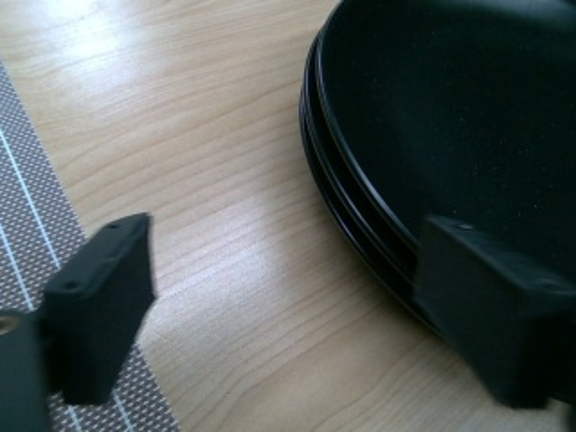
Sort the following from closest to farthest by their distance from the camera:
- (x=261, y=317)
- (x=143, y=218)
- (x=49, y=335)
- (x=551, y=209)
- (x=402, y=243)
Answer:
(x=49, y=335) < (x=143, y=218) < (x=402, y=243) < (x=261, y=317) < (x=551, y=209)

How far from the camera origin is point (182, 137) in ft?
0.580

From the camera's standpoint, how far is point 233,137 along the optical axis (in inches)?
7.25

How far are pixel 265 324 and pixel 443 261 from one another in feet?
0.245

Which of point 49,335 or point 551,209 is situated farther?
point 551,209

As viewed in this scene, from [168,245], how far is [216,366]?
0.049 m

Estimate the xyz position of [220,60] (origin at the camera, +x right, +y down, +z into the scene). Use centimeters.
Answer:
(-3.7, -8.5, 21.0)

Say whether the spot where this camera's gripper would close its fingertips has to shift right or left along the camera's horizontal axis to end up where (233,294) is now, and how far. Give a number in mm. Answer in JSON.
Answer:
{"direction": "left", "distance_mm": 20}

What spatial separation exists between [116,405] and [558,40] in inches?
10.84

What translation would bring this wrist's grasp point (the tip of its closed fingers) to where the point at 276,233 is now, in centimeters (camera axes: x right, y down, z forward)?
(-0.4, 0.0, 5.0)

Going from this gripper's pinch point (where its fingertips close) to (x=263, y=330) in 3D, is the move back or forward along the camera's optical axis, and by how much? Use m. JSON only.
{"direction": "forward", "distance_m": 0.028}

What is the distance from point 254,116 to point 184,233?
0.074 metres

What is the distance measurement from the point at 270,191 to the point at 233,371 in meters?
0.077

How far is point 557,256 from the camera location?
0.155 meters

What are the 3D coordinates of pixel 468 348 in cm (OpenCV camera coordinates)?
(3.6, 2.7, 8.2)

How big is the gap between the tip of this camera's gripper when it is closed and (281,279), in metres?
0.043

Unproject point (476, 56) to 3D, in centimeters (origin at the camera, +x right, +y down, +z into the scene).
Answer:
(9.6, -8.2, 20.9)

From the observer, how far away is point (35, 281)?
128 millimetres

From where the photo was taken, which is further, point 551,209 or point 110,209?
point 551,209

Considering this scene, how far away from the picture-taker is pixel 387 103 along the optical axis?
0.574 feet

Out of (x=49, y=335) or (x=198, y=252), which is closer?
(x=49, y=335)

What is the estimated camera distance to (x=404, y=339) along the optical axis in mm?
154

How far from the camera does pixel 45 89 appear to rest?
0.563 feet

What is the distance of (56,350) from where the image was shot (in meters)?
0.063

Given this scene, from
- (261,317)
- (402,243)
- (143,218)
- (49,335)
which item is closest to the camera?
(49,335)

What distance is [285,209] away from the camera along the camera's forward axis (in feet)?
0.560

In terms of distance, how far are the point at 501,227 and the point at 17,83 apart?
0.219m
